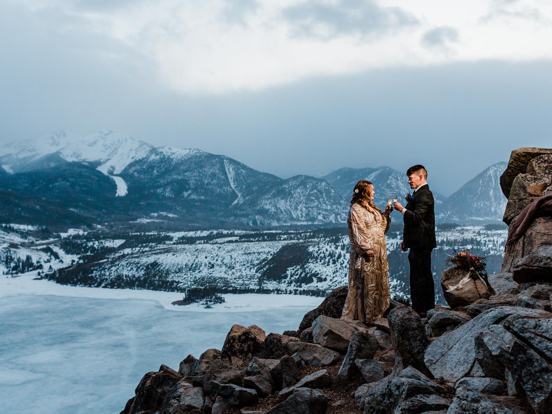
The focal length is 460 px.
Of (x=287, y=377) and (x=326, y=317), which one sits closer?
(x=287, y=377)

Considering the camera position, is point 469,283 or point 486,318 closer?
point 486,318

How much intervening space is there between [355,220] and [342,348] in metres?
3.02

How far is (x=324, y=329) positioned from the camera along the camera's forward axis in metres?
10.5

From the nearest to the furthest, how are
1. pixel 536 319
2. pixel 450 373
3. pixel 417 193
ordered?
pixel 536 319 < pixel 450 373 < pixel 417 193

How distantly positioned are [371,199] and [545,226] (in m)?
5.35

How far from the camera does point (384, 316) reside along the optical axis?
1162 cm

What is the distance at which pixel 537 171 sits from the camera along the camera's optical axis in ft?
47.2

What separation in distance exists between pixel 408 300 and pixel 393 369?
28.4 feet

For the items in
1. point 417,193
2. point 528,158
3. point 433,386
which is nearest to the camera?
point 433,386

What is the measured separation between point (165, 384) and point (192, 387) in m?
3.22

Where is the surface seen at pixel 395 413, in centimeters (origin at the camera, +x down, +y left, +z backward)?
(247, -143, -545)

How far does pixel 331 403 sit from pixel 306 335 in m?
4.16

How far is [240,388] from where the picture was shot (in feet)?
29.6

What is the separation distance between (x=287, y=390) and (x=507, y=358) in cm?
480

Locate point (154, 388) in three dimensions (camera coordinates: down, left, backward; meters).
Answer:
(5.52, 3.69, -14.03)

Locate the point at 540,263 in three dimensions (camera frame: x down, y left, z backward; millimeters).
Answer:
(1152, -5383, -9212)

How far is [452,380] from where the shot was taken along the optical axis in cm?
667

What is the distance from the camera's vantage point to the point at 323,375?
8465 mm

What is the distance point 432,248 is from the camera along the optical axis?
37.2 feet

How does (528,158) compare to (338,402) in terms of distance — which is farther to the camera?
(528,158)

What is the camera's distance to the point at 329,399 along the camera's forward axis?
787cm

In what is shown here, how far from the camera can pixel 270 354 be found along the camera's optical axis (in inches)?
462
